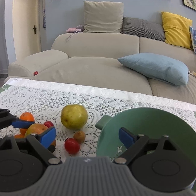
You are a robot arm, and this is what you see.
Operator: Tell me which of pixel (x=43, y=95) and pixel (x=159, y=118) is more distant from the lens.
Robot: Pixel (x=43, y=95)
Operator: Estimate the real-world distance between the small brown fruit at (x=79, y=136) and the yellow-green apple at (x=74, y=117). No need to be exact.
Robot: 0.04 meters
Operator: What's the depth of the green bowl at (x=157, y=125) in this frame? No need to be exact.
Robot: 0.22 meters
